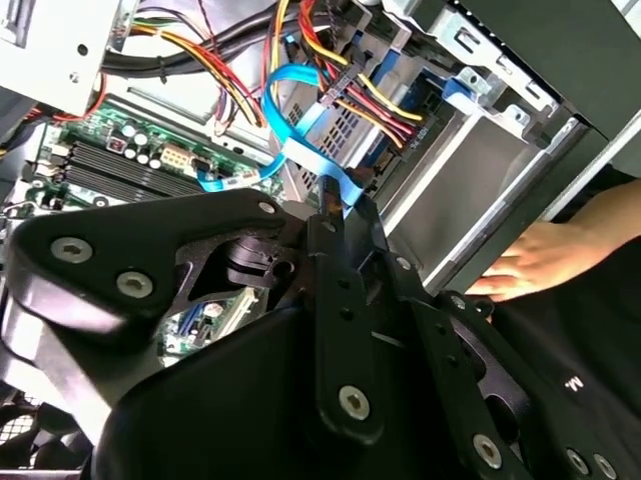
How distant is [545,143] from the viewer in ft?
0.641

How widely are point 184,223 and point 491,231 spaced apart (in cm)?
18.4

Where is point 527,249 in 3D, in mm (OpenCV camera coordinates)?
(239, 13, 452)

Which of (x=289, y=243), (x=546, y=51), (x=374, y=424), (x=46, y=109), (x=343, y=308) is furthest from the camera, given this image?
(x=46, y=109)

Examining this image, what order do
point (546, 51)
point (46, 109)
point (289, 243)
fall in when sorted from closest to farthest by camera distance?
point (289, 243), point (546, 51), point (46, 109)

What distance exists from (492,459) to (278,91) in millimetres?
298

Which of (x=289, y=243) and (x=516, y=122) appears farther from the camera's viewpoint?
(x=516, y=122)

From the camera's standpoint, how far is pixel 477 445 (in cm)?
6.7

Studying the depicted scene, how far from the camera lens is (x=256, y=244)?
4.18 inches

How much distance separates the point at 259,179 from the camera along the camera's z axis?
0.286 m

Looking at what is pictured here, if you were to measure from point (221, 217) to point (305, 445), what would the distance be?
0.185ft

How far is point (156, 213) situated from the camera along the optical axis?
88mm

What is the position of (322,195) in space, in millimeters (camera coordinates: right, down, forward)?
(1, -15, 145)

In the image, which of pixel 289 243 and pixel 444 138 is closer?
pixel 289 243

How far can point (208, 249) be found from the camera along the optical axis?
0.093 metres

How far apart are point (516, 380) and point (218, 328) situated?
37.8 cm

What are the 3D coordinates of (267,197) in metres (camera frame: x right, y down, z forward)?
(-0.015, -0.012, 0.117)

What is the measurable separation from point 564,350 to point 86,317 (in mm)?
732

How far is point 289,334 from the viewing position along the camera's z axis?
0.082m

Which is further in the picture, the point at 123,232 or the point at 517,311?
the point at 517,311

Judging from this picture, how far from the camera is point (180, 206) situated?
94mm

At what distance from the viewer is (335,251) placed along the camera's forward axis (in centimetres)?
11.1

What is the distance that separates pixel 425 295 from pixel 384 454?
0.198 feet
